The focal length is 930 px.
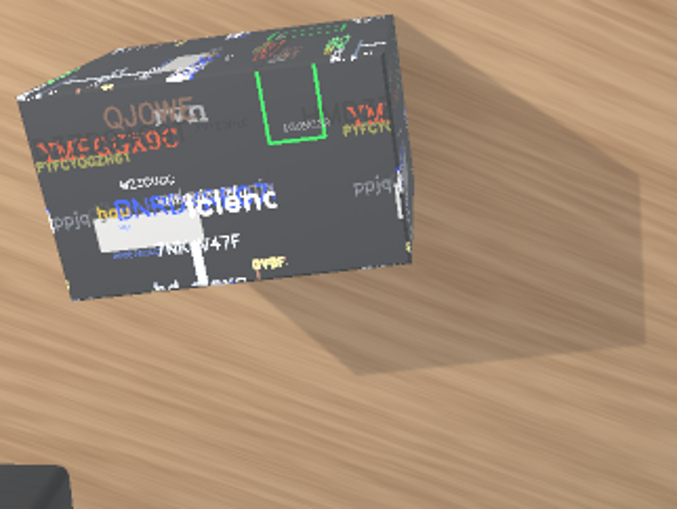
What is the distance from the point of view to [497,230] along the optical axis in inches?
11.86

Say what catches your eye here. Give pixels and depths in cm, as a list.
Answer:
- box (226,158): 21.9 cm

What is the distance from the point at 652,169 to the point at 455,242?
0.07m

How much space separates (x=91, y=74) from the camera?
0.24 meters

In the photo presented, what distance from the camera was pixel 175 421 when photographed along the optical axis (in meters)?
0.34

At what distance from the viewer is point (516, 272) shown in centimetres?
30.6

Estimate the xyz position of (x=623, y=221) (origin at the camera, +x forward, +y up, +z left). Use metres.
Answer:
(0.297, 0.011, -0.092)

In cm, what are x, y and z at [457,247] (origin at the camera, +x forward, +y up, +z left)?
(30.4, 0.2, -3.9)

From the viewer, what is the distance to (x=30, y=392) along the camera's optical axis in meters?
0.34

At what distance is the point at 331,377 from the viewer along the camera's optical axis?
325 mm

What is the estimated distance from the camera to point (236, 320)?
32.0 cm

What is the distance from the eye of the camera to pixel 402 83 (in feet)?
0.94
